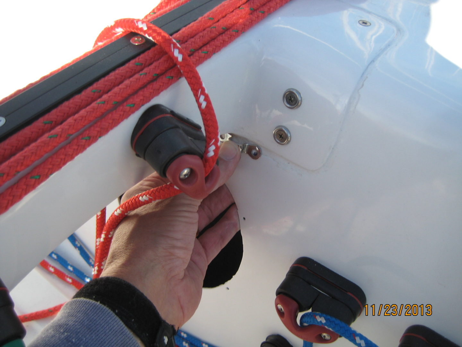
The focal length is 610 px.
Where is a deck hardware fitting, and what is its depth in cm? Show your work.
Pixel: (243, 146)
Edge pixels: (221, 134), (261, 155)
Size in pixels = √((261 - 221)² + (155 - 134)²) = 45 px
True size ≈ 3.6 cm
Distance from the camera = focal length · true size / size in pixels = 610 · 3.6 / 45 = 48.8 cm
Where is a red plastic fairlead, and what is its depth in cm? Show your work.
Pixel: (294, 327)
Edge pixels: (274, 302), (329, 342)
Size in pixels = √((329 - 274)² + (342 - 302)²) = 68 px
True size ≈ 5.3 cm
Distance from the camera = focal length · true size / size in pixels = 610 · 5.3 / 68 = 47.5 cm
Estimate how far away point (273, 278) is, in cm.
51.6
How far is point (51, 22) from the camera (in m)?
0.678
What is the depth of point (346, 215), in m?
0.452
